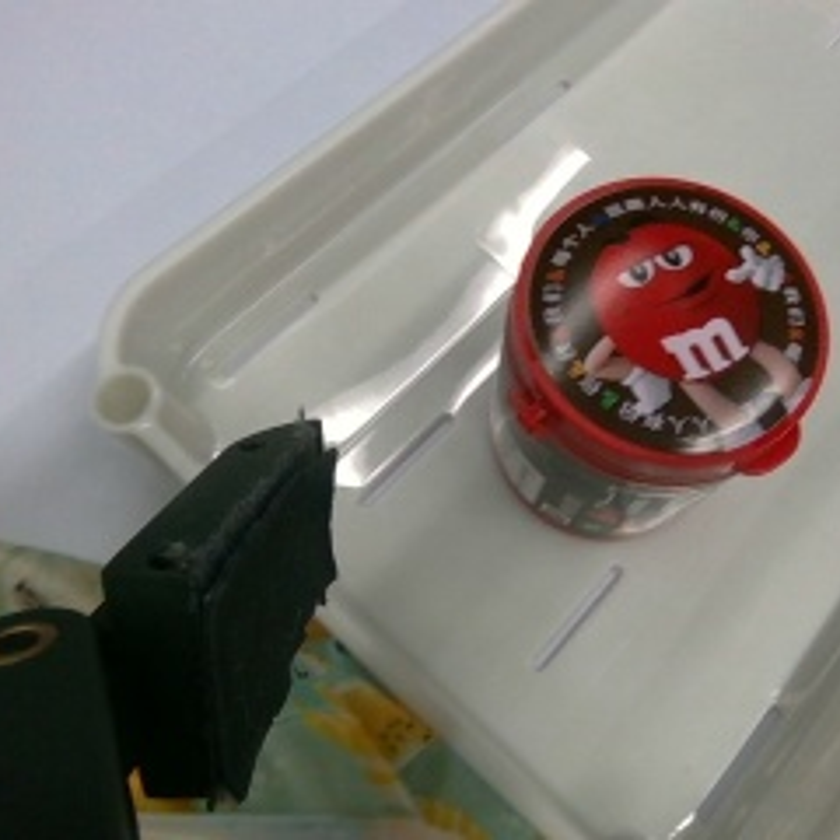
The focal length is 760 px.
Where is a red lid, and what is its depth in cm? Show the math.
Position in the image: (670, 337)
Endpoints: (515, 294), (821, 370)
Size in the image = √((821 − 515)² + (370 − 294)²) = 315 px
True size ≈ 6.3 cm
Distance from the camera = focal length × true size / size in the image = 760 × 6.3 / 315 = 15.2 cm
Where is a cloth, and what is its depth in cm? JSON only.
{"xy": [358, 778], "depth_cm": 12.9}
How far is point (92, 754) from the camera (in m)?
0.052
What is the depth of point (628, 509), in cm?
17.7
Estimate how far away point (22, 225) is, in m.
0.233
